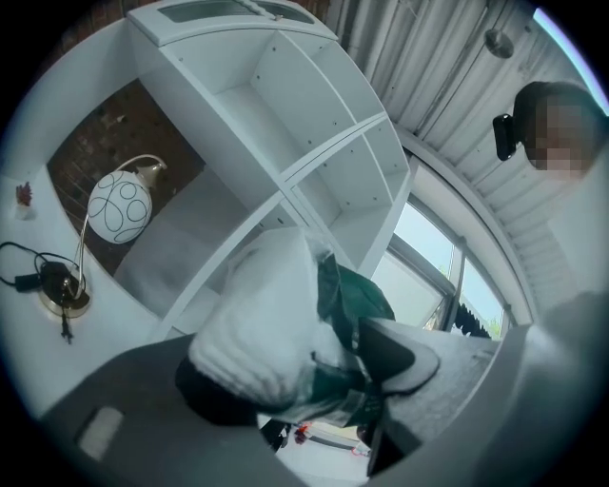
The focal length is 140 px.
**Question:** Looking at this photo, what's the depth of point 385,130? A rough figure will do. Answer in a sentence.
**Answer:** The camera sees point 385,130 at a depth of 48 centimeters.

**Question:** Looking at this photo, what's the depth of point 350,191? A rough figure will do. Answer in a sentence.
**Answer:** The camera sees point 350,191 at a depth of 52 centimeters.

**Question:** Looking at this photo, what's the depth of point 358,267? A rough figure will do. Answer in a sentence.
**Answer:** The camera sees point 358,267 at a depth of 35 centimeters.

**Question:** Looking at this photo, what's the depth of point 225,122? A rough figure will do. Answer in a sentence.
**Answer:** The camera sees point 225,122 at a depth of 16 centimeters.

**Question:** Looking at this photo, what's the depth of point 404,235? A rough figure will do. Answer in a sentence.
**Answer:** The camera sees point 404,235 at a depth of 115 centimeters.

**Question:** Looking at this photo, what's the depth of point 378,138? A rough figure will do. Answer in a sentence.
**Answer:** The camera sees point 378,138 at a depth of 53 centimeters.

